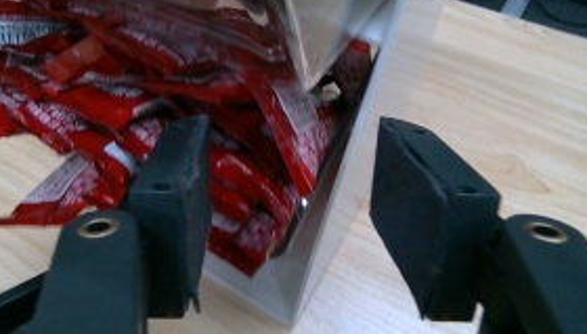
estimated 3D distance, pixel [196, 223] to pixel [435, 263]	42 mm
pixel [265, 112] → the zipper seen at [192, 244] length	no zipper in this image
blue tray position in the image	not found
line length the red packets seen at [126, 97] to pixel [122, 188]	29 mm
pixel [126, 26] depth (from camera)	112 mm
